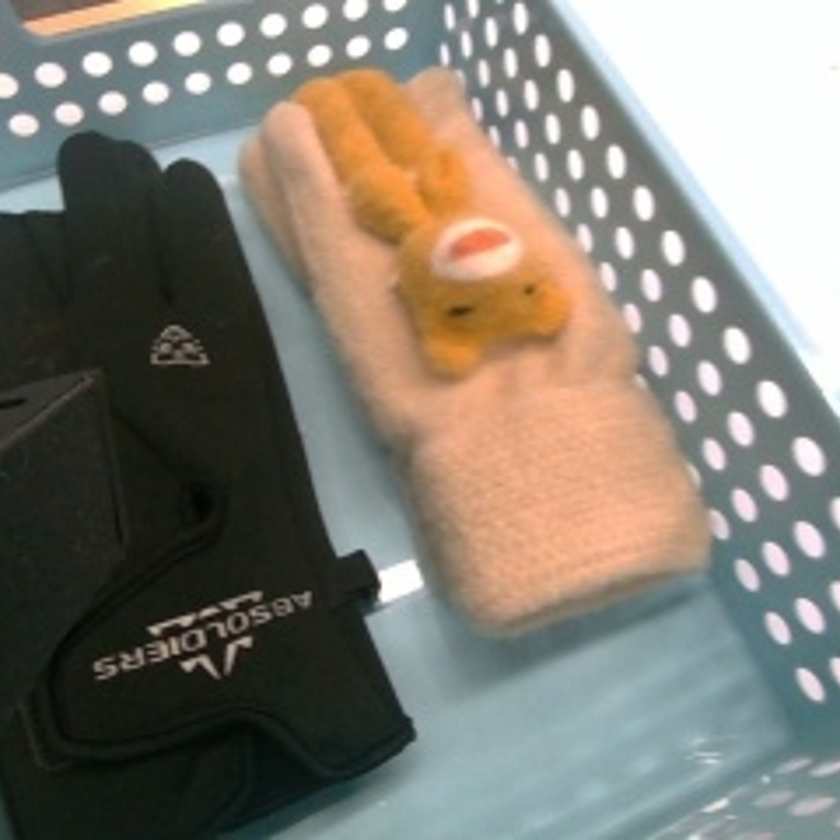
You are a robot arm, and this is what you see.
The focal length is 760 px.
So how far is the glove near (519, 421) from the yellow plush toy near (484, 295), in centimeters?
approx 3.3 centimeters
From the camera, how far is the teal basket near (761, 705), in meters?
I'd say 0.203 meters.
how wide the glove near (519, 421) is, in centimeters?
Something like 7.0 centimeters.
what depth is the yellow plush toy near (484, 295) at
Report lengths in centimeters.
Roughly 19.0 centimeters from the viewpoint.
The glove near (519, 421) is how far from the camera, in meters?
About 0.191 meters.
